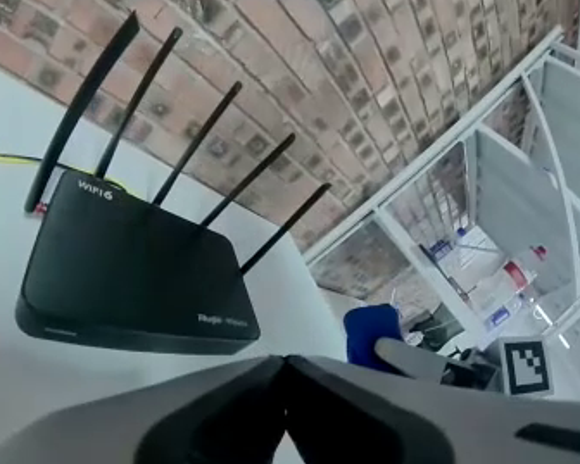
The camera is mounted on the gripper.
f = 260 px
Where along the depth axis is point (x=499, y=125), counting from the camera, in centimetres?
90.4 centimetres

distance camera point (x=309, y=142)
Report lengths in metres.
0.614 metres

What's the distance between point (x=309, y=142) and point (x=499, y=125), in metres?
0.941 metres

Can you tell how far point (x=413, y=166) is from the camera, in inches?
30.2 inches

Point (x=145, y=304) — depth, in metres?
0.215 metres

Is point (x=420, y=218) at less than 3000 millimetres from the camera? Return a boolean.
true

